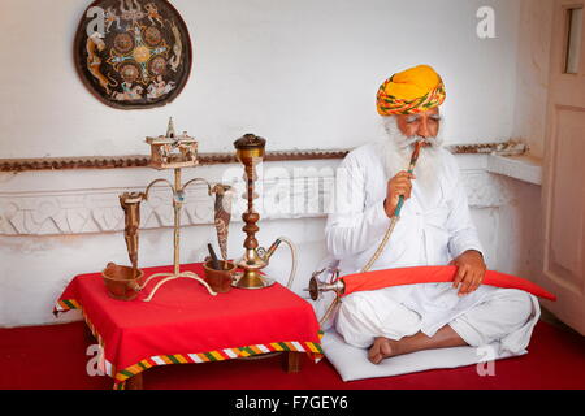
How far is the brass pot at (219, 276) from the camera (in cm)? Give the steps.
Endpoints: (219, 260), (219, 293)
Physical size ~ 14.3 cm
Size in the image = 293 - 260 = 33 px
Focal length ~ 760 px
Distance from the camera = focal length * physical size / size in the image = 760 * 14.3 / 33 = 329.3 cm
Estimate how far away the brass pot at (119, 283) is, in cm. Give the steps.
Endpoints: (101, 275), (142, 275)
Physical size ~ 17.2 cm
Size in the image = 142 - 101 = 41 px
Distance from the camera = focal length * physical size / size in the image = 760 * 17.2 / 41 = 318.8 cm
